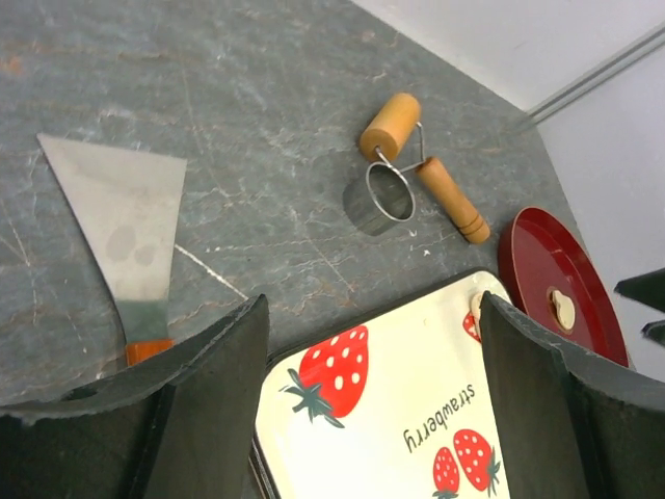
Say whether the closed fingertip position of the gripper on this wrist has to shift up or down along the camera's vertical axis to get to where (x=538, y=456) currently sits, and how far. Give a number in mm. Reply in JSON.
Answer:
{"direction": "down", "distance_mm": 25}

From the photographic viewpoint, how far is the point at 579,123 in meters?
0.853

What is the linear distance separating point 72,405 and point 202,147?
287 mm

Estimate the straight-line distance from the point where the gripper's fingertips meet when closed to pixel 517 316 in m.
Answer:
0.047

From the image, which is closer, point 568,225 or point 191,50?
point 191,50

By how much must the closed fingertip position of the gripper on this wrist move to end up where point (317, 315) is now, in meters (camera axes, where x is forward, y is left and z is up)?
(0.187, 0.025, -0.030)

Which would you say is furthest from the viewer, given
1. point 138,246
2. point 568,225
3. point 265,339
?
point 568,225

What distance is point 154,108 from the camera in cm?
32.2

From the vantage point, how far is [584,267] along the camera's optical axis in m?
0.683

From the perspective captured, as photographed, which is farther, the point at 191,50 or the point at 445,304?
the point at 445,304

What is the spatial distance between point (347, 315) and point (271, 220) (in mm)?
93

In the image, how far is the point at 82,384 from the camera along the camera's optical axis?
23.1 cm

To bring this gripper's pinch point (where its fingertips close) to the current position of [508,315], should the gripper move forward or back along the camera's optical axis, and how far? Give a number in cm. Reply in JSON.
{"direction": "back", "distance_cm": 3.0}

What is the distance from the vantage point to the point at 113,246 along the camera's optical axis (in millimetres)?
267

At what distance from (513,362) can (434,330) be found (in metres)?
0.309

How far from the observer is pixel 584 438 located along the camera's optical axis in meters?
0.070

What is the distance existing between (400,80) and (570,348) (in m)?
0.539

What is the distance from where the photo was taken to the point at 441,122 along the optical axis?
23.71 inches

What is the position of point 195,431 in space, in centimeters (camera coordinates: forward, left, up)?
(9.0, 2.6, -3.5)

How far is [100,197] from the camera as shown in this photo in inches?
10.77

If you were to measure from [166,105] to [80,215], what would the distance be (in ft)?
0.357

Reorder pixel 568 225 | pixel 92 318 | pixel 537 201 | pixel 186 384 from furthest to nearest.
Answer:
1. pixel 568 225
2. pixel 537 201
3. pixel 92 318
4. pixel 186 384

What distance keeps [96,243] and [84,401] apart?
0.212 m

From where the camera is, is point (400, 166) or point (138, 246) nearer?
point (138, 246)

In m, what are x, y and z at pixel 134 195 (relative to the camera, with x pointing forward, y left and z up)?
(0.286, 0.119, 0.032)

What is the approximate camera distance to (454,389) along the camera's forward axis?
1.287 feet

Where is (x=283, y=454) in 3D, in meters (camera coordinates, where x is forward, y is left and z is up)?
(0.271, 0.029, -0.122)
